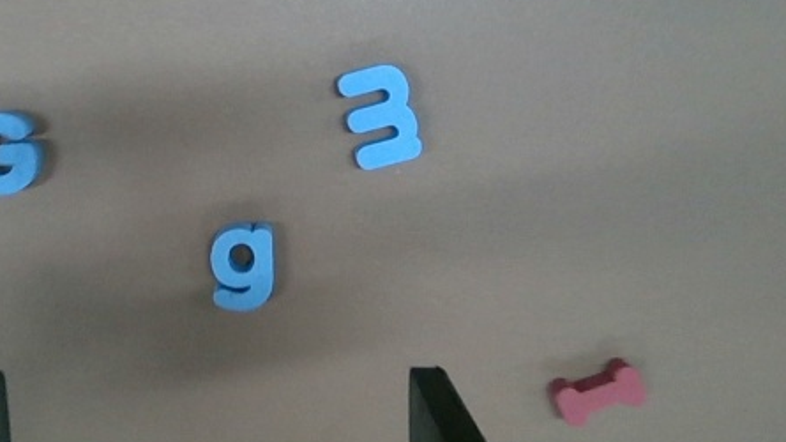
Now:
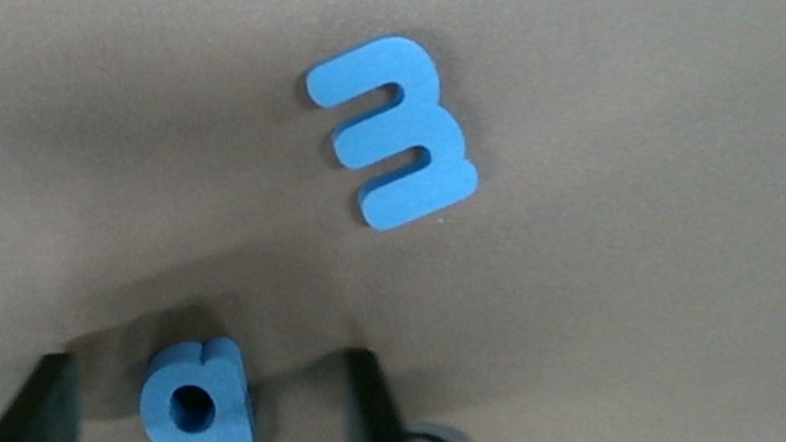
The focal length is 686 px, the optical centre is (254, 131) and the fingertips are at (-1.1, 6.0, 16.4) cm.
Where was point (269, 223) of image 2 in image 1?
[302, 159]
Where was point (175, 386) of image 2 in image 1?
[234, 243]
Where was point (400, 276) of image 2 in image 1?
[371, 199]
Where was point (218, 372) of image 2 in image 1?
[261, 238]
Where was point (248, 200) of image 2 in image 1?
[293, 143]
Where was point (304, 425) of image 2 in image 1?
[302, 279]
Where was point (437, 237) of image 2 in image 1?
[395, 180]
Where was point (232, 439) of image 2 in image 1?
[261, 279]
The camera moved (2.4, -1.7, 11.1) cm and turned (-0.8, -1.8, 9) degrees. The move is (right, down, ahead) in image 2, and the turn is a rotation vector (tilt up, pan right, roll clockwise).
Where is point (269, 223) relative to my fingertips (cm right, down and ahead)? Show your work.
Match in image 1: (302, 159)
Lens distortion: small
With the camera's turn undone = (302, 159) rotated by (0.8, 1.8, -9) degrees = (327, 140)
Disparity in y = 140 - 223 = -83 px
Pixels from centre = 140 - 131 = 9 px
Depth = (focal length * move down - pixels from centre * move ahead) / disparity = (686 * (-1.7) - 9 * 11.1) / (-83) = (-1166.2 - 99.9) / (-83) = -1266.1 / (-83) = 15.3 cm
Right of the camera = (x - centre x) * depth / focal length = (269 - 254) * 15.3 / 686 = 0.3 cm
Down from the camera = (y - centre y) * depth / focal length = (223 - 131) * 15.3 / 686 = 2.1 cm
Offset = (right, down, depth) - fingertips = (0.3, 2.1, 15.3) - (-1.1, 6.0, 16.4) = (1.4, -3.9, -1.1) cm
Would closing now pinch that exact spot? no
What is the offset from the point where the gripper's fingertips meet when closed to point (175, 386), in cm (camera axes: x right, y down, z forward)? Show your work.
Match in image 1: (234, 243)
Lens distortion: small
With the camera's turn undone = (234, 243) rotated by (0.8, 1.8, -9) degrees = (272, 233)
Disparity in y = 233 - 386 = -153 px
Pixels from centre = 233 - 131 = 102 px
Depth = (focal length * move down - pixels from centre * move ahead) / disparity = (686 * (-1.7) - 102 * 11.1) / (-153) = (-1166.2 - 1132.2) / (-153) = -2298.4 / (-153) = 15.0 cm
Right of the camera = (x - centre x) * depth / focal length = (175 - 254) * 15.0 / 686 = -1.7 cm
Down from the camera = (y - centre y) * depth / focal length = (386 - 131) * 15.0 / 686 = 5.6 cm
Offset = (right, down, depth) - fingertips = (-1.7, 5.6, 15.0) - (-1.1, 6.0, 16.4) = (-0.6, -0.4, -1.4) cm
Would closing now pinch that exact spot? yes
